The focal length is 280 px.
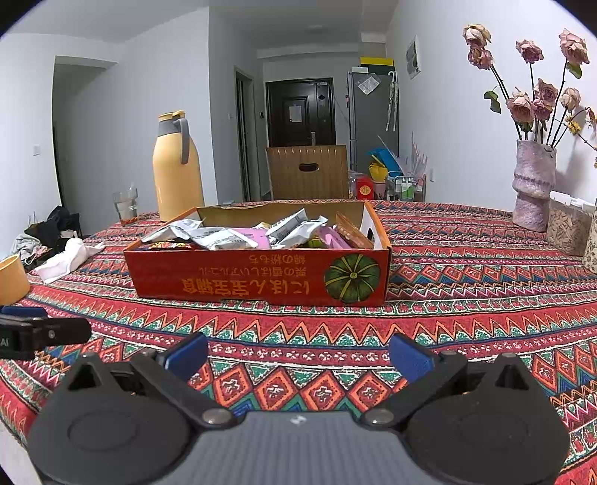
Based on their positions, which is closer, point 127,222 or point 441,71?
point 127,222

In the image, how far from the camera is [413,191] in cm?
188.0

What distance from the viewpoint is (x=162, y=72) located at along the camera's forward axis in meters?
2.243

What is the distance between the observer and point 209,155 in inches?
104.95

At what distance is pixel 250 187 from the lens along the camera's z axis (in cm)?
392.8

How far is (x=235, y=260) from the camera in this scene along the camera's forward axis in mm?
288

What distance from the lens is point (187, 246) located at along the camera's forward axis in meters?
0.302

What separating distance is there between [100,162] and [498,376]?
404.6cm

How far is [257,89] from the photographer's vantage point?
380.5 cm

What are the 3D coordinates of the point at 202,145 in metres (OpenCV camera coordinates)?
(-1.031, -1.316, 2.623)

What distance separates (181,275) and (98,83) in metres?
3.996

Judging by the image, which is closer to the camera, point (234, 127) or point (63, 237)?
point (63, 237)

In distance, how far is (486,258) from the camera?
401 mm

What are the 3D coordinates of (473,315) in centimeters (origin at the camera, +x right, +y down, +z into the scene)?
(19.5, 5.2, 26.7)

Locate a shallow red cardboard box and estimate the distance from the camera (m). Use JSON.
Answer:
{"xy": [258, 276], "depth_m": 0.295}

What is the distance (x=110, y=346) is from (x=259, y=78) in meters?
4.907

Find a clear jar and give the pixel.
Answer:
[567,227]

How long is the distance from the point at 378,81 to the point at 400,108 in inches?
16.41

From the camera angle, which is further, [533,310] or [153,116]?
[153,116]
